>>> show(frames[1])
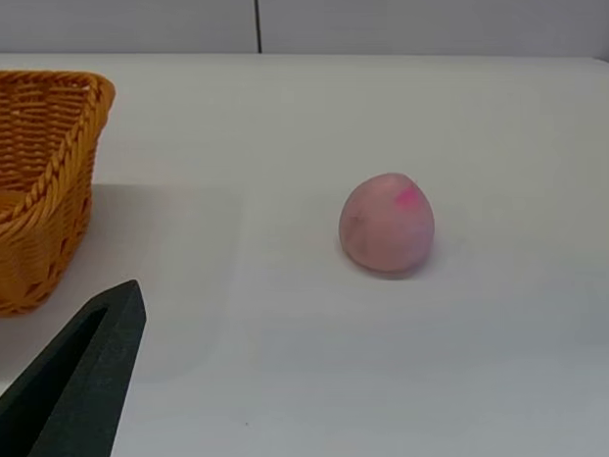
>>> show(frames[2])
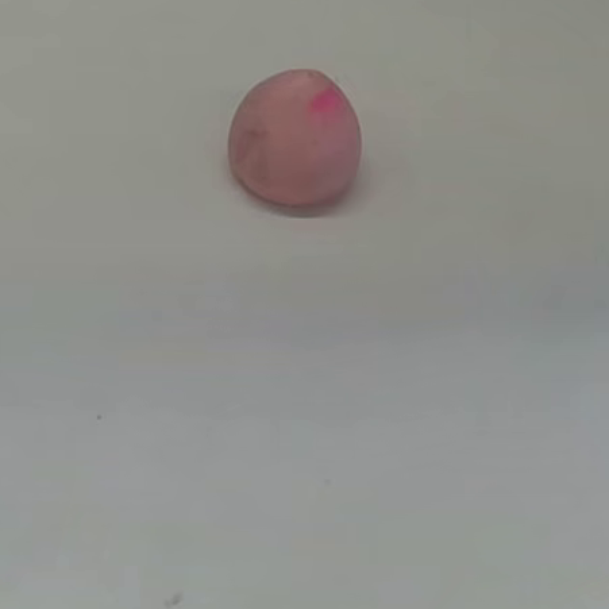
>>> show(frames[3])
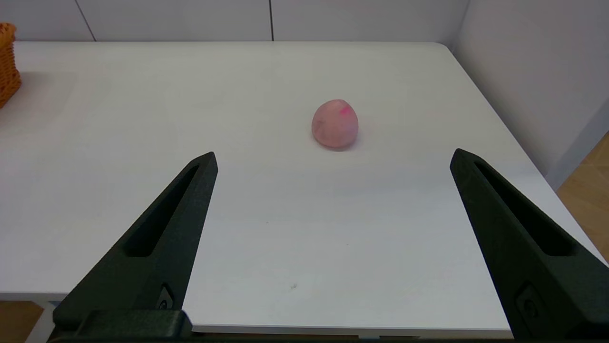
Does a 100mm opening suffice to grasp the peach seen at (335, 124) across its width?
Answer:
yes
